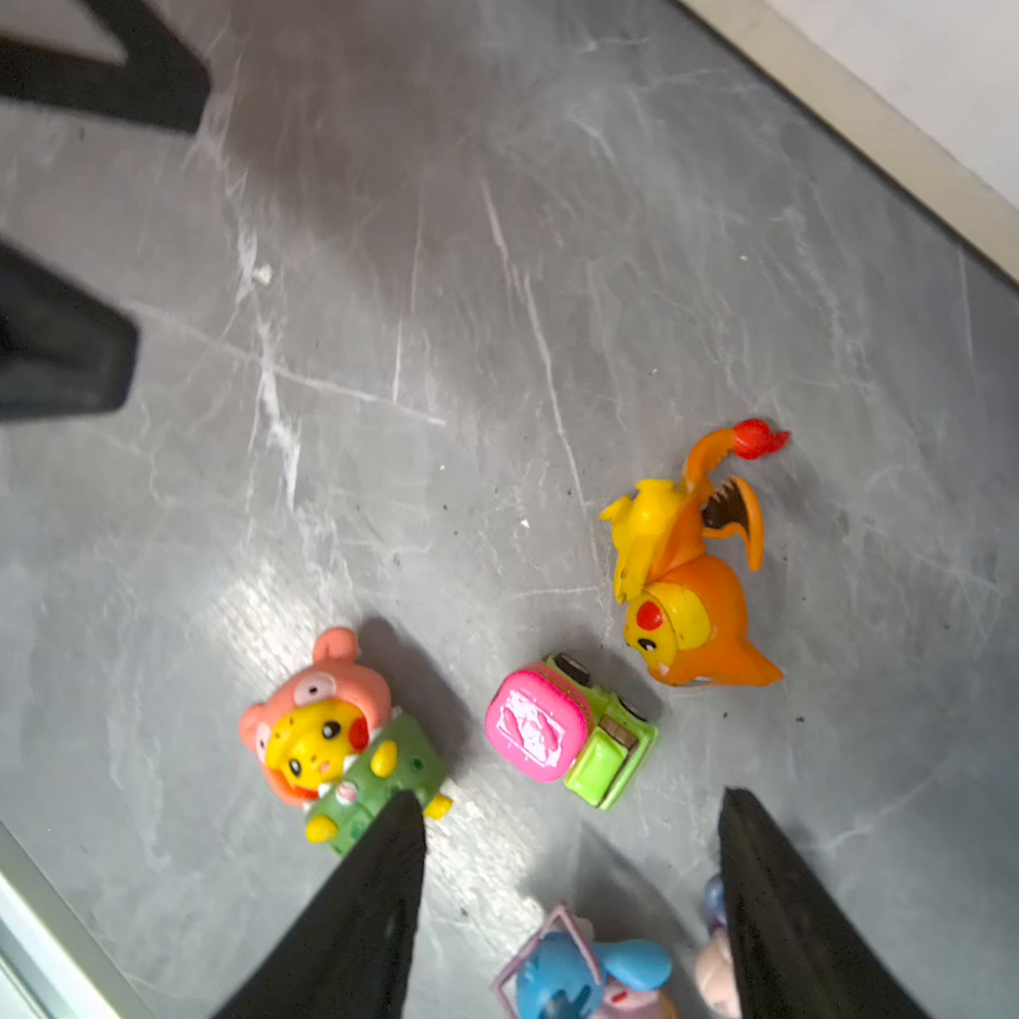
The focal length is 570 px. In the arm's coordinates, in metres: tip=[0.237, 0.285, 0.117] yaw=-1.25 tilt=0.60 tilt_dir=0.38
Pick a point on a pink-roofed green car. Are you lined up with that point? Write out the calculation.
Pink-roofed green car: pixel (571, 728)
Where the gripper would land if lowered vertically: (587, 718)
Error right in the image ≈ -0.005 m
Error up in the image ≈ -0.002 m
Image right, in the arm's axes = (cos(yaw), sin(yaw)) = (cos(-1.25), sin(-1.25)) = (0.315, -0.949)
Image up, in the arm's axes = (-sin(yaw), cos(yaw)) = (0.949, 0.315)
Move = error right × image right + error up × image up = -0.005 × (0.315, -0.949) + (-0.002) × (0.949, 0.315) = (-0.003, 0.004) m
New position = tip + move = (0.237, 0.285) + (-0.003, 0.004) = (0.234, 0.289) m
Distance to move = √((-0.003)² + 0.004²) = 0.005 m
Lined up (within 0.02 m)? 0.005 < 0.02, so yes
